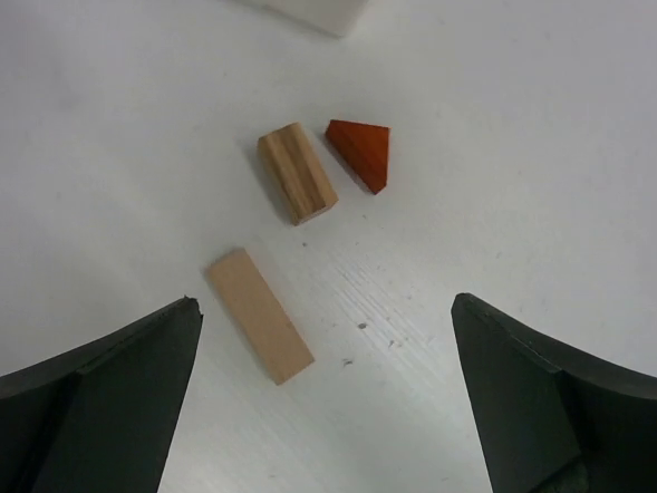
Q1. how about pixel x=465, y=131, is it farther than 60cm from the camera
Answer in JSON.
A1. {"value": false}

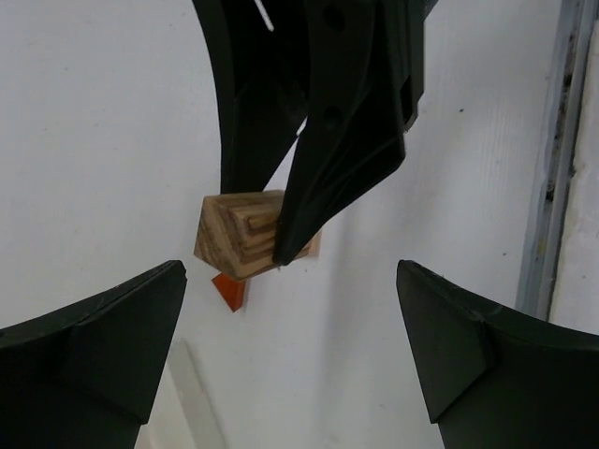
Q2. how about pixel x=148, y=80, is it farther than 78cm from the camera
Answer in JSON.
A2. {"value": false}

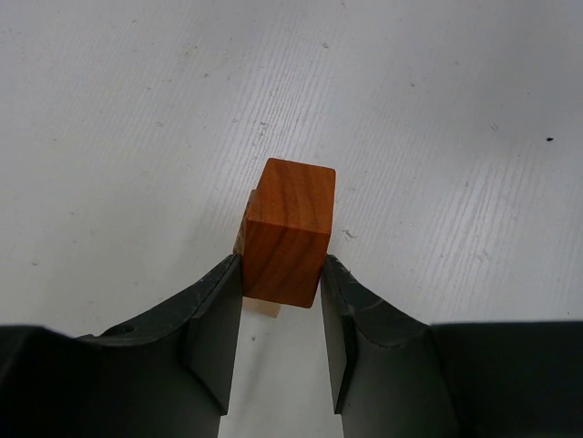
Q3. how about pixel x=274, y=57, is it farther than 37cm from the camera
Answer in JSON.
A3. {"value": false}

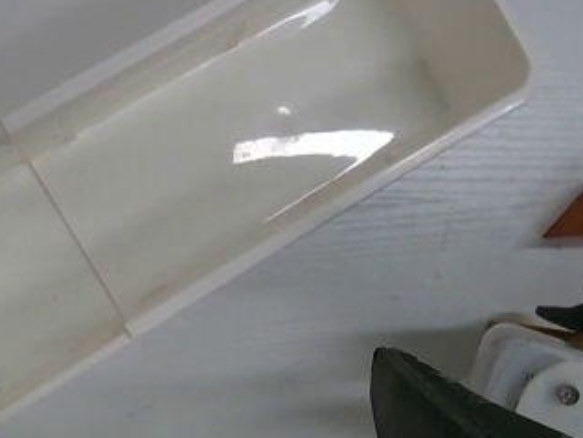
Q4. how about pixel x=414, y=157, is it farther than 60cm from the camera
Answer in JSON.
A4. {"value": false}

